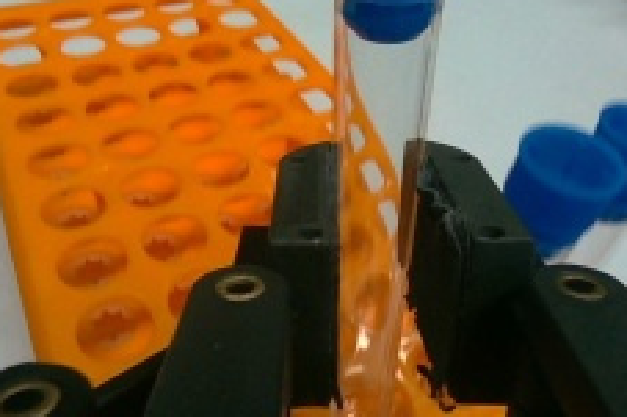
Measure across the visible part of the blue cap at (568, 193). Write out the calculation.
Real size ~ 1.6 cm
Opposite edges: (519, 144), (596, 220)
Size in pixels = sqrt((596 - 519)**2 + (220 - 144)**2) = 108 px
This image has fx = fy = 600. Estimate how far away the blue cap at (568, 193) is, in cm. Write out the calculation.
Depth = focal length * real size / size in pixels = 600 * 1.6 / 108 = 8.9 cm
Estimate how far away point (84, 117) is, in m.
0.205
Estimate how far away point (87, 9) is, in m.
0.261
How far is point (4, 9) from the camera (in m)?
0.252
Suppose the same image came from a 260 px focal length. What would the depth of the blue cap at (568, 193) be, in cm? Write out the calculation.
Depth = focal length * real size / size in pixels = 260 * 1.6 / 108 = 3.9 cm
